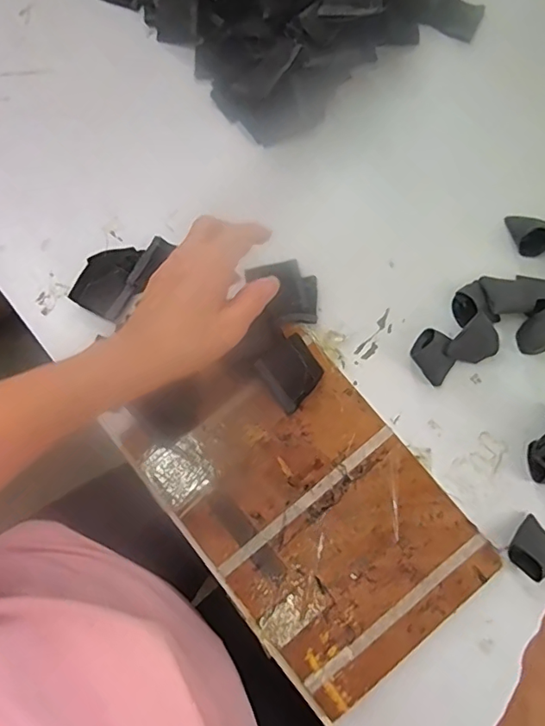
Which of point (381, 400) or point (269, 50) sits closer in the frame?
point (381, 400)

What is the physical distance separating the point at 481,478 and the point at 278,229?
281 millimetres

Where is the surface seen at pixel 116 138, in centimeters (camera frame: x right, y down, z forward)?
(-15.1, -21.8, 50.1)

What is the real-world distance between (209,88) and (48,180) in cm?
18.1

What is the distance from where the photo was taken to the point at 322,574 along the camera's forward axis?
40.3 cm

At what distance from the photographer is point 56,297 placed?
18.33 inches

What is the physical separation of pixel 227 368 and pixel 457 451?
20.6cm

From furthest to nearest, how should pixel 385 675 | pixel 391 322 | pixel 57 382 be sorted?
pixel 391 322 → pixel 385 675 → pixel 57 382

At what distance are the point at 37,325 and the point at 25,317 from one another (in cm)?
1.3

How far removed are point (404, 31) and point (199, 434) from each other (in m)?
0.44

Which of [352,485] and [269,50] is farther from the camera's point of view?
[269,50]

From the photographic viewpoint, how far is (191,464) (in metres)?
0.42

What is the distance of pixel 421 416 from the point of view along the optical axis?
17.38 inches

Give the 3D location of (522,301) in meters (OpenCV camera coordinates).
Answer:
(0.210, -0.052, 0.434)

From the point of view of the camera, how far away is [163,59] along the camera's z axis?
0.52 meters

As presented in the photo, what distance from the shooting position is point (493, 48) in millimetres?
530

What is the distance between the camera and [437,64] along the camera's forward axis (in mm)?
514

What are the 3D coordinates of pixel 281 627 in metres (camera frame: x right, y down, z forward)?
(0.007, 0.203, 0.396)

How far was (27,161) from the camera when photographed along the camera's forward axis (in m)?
0.50

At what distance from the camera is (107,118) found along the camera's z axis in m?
0.51

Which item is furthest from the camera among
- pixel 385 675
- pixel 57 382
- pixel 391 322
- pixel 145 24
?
pixel 145 24

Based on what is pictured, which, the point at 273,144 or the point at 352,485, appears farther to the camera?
the point at 273,144

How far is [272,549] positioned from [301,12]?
0.48 meters
